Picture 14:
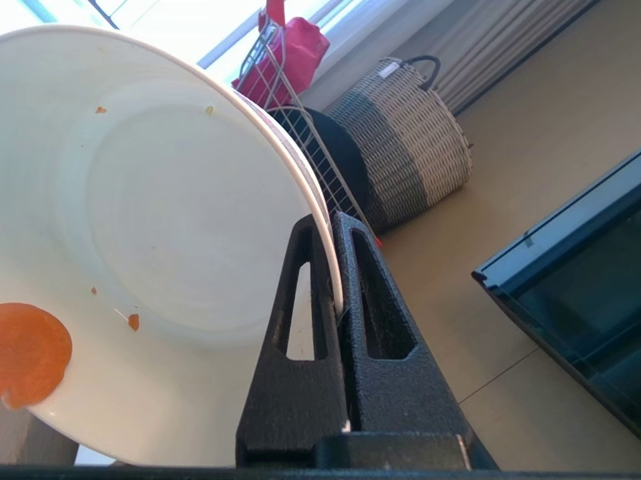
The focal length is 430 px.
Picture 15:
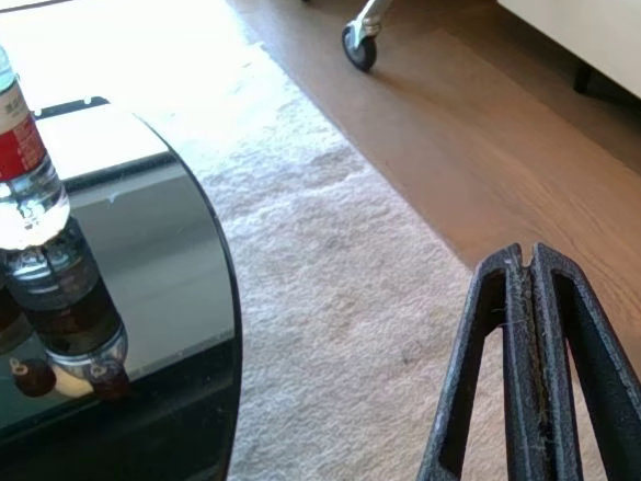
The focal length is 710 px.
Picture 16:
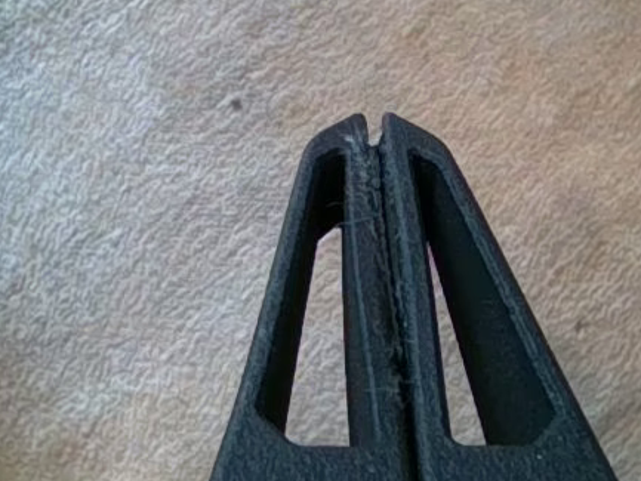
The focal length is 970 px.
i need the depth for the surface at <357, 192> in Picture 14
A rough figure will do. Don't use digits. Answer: one hundred two centimetres
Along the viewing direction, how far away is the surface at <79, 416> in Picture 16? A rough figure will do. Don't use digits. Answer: sixty-four centimetres
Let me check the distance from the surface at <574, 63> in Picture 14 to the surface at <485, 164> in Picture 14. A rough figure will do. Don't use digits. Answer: thirty-six centimetres
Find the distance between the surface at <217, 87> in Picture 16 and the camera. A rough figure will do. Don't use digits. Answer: sixty-five centimetres
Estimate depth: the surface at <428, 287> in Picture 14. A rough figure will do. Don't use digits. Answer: one hundred one centimetres
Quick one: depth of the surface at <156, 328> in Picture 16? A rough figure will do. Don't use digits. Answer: sixty-four centimetres
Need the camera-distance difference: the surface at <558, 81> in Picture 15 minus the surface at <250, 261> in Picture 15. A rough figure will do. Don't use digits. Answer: thirty-nine centimetres
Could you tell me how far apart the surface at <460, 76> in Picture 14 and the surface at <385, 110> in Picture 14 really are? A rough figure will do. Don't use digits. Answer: thirty centimetres
